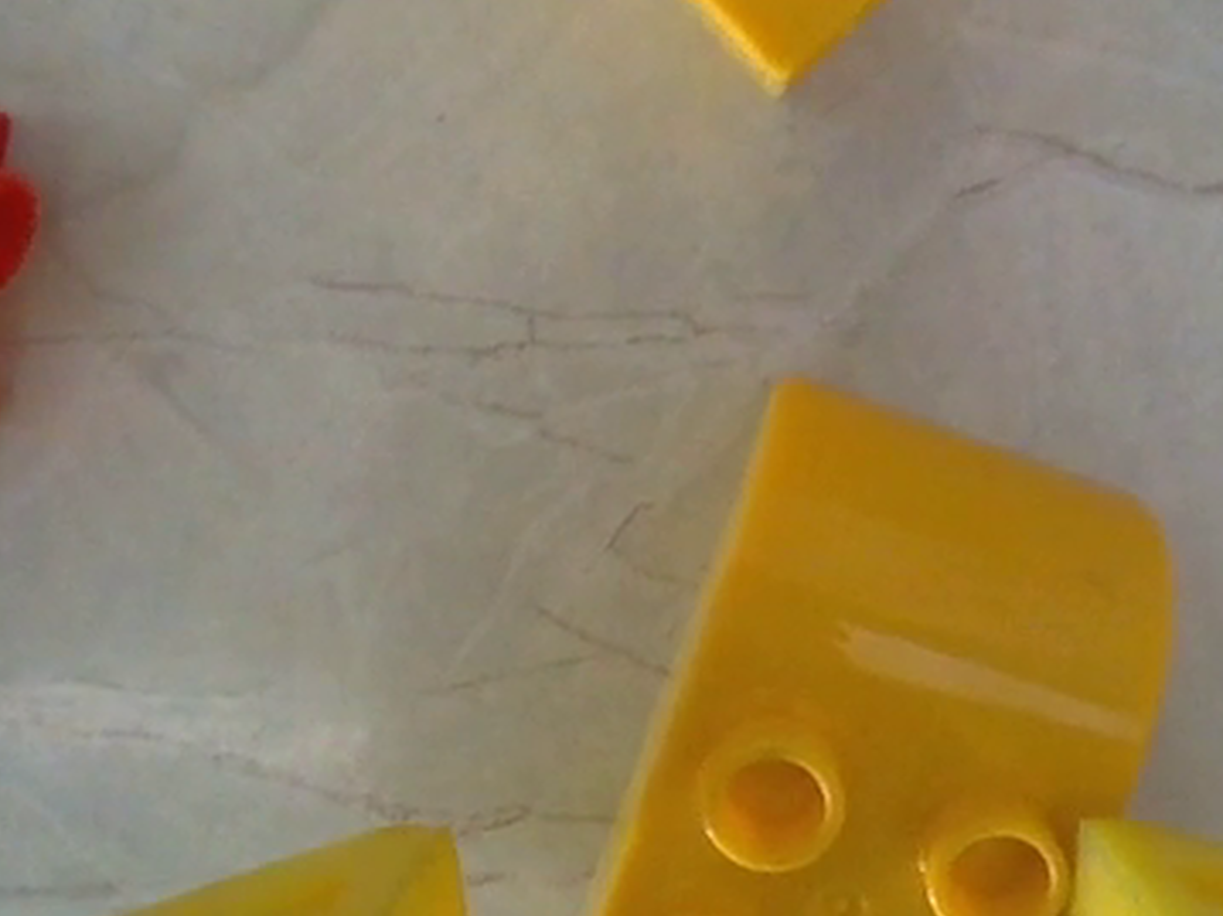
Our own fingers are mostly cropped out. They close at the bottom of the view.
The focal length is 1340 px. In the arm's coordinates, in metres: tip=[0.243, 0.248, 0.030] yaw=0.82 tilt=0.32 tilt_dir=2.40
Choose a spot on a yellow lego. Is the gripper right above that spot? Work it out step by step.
Yellow lego: pixel (918, 682)
Where the gripper would land: (762, 894)
Error right in the image ≈ 0.011 m
Error up in the image ≈ 0.016 m
Image right, in the arm's axes = (cos(yaw), sin(yaw)) = (cos(0.82), sin(0.82)) = (0.682, 0.731)
Image up, in the arm's axes = (-sin(yaw), cos(yaw)) = (-0.731, 0.682)
Move = error right · image right + error up · image up = 0.011 · (0.682, 0.731) + 0.016 · (-0.731, 0.682) = (-0.004, 0.019) m
New position = tip + move = (0.243, 0.248) + (-0.004, 0.019) = (0.239, 0.267) m
Distance to move = √((-0.004)² + 0.019²) = 0.019 m
Lined up (within 0.02 m)? 0.019 < 0.02, so yes
